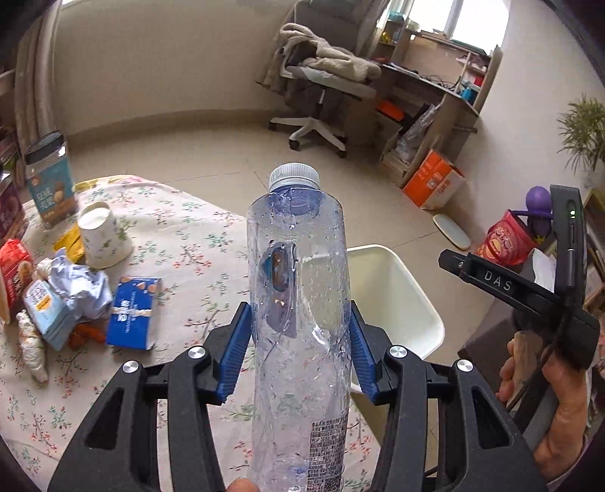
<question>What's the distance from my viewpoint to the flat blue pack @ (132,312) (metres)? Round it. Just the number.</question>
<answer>0.21</answer>
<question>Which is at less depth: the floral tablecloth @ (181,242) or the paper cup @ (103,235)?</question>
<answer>paper cup</answer>
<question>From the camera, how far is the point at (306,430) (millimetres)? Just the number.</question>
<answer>76</answer>
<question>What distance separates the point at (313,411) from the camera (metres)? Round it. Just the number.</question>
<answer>0.08</answer>
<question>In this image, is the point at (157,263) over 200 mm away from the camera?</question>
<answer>Yes.</answer>
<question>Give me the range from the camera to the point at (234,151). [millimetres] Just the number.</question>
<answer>1106</answer>
